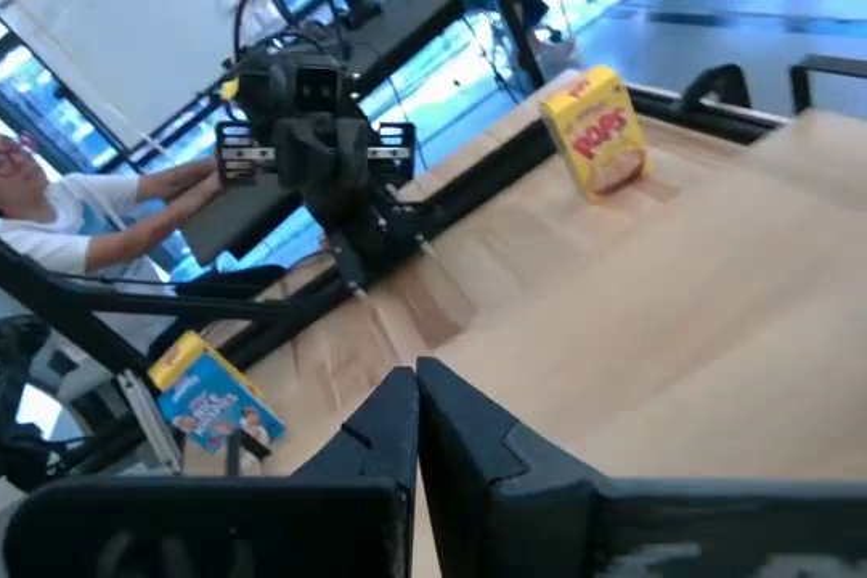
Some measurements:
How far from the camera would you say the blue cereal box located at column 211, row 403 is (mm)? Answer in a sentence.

That's 554 millimetres.

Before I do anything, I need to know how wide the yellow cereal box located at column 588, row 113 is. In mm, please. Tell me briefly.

Best guess: 82 millimetres.

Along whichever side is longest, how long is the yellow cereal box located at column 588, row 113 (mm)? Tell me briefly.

Around 122 millimetres long.

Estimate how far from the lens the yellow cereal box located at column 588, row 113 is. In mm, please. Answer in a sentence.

I'd say 520 millimetres.

